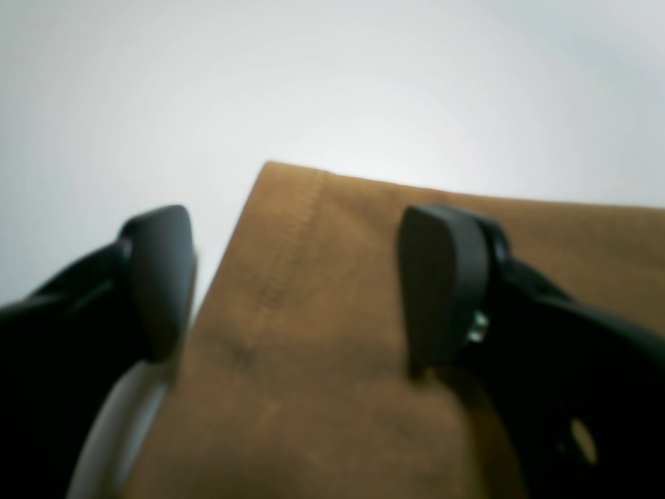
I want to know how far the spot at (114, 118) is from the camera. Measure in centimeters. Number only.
14.1

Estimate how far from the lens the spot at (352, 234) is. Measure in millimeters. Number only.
108

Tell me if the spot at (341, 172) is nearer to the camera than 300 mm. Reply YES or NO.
YES

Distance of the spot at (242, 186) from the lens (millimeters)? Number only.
127

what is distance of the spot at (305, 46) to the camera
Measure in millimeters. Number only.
145

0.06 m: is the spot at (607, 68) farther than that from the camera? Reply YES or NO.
YES

